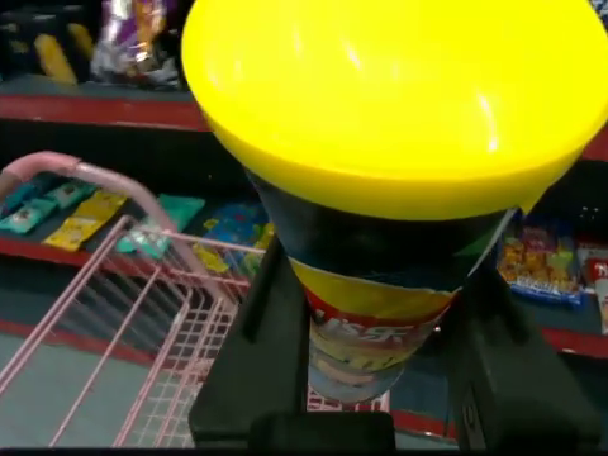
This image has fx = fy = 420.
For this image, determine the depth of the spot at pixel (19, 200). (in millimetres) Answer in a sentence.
Its depth is about 1271 mm.

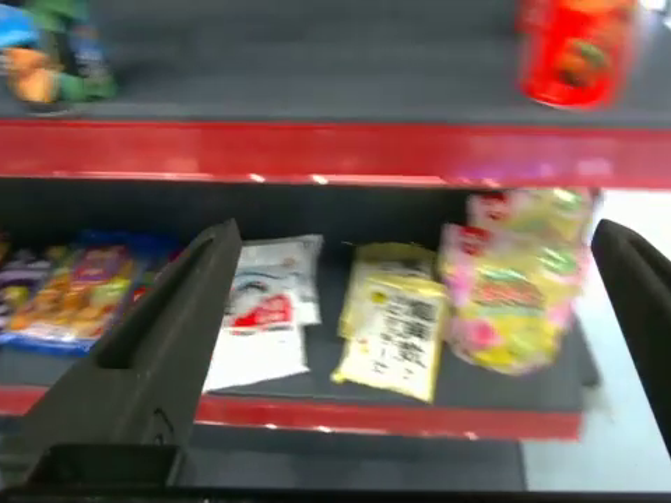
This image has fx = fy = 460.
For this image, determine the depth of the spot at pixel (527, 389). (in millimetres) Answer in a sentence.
Its depth is about 598 mm.

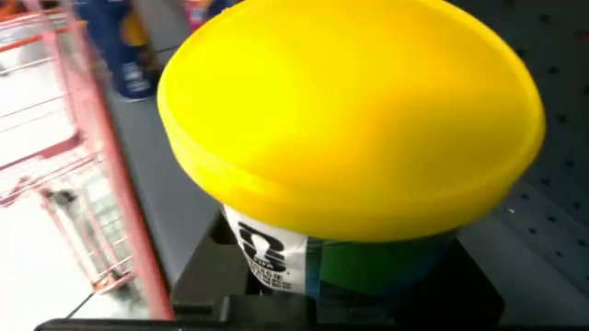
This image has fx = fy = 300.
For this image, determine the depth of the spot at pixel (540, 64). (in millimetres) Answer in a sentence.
Its depth is about 223 mm.

